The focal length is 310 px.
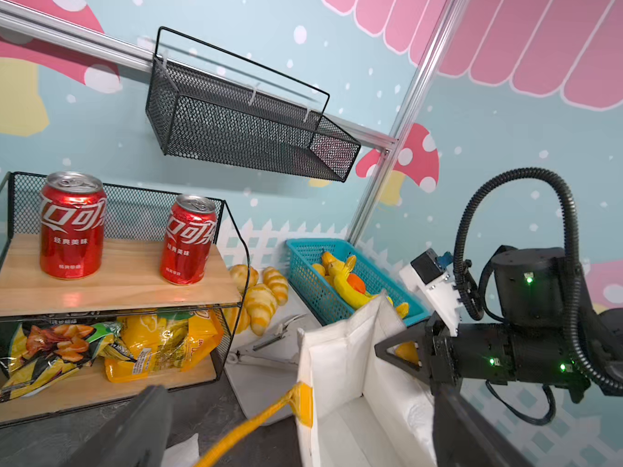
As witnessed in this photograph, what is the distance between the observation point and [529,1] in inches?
27.18

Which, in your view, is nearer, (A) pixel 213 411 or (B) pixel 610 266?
(A) pixel 213 411

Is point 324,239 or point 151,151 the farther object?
point 324,239

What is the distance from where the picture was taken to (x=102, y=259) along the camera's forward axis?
1.398 feet

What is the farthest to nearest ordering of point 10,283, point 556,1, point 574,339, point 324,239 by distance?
point 324,239
point 556,1
point 10,283
point 574,339

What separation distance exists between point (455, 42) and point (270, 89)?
1.700 ft

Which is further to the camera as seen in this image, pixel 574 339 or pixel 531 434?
pixel 531 434

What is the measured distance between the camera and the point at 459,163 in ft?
2.616

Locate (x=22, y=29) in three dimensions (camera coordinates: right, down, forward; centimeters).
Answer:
(-36.4, -24.0, 36.8)

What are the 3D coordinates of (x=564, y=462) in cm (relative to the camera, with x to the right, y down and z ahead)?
(49.6, 42.2, 64.0)

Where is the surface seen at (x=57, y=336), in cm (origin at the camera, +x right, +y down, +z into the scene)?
(-30.6, 11.6, 35.9)

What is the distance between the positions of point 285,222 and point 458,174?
0.458m

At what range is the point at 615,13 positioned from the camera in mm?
591

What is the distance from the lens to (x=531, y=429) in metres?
0.678

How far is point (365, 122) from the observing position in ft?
2.763

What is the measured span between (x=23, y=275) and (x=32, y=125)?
231 mm

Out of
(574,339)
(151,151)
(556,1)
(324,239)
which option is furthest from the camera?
(324,239)

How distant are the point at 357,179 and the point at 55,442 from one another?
822 mm

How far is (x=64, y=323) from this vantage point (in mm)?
361

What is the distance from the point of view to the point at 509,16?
28.27 inches

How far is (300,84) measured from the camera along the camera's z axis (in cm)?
67.6

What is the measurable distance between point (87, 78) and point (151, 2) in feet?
0.487

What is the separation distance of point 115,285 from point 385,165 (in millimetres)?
764
